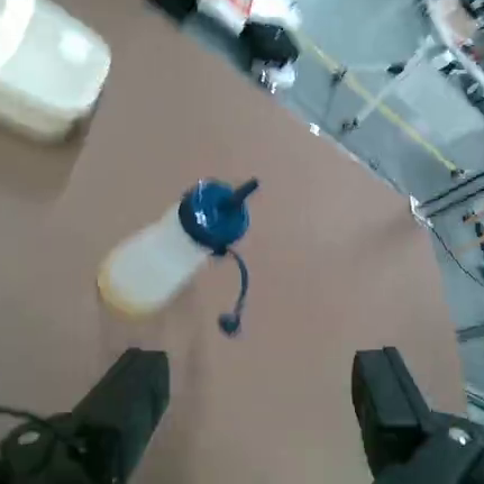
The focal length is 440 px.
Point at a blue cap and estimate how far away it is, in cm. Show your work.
Position in the image: (213, 215)
Endpoints: (181, 204), (249, 219)
Size in the image = sqrt((249 - 181)^2 + (219 - 204)^2) = 70 px
Actual size: about 5.3 cm
Distance = focal length * actual size / size in the image = 440 * 5.3 / 70 = 33.3 cm
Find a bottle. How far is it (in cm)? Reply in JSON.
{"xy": [154, 264], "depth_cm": 35.8}
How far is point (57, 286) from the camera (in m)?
0.380
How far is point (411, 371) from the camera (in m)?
0.672
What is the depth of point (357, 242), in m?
0.738
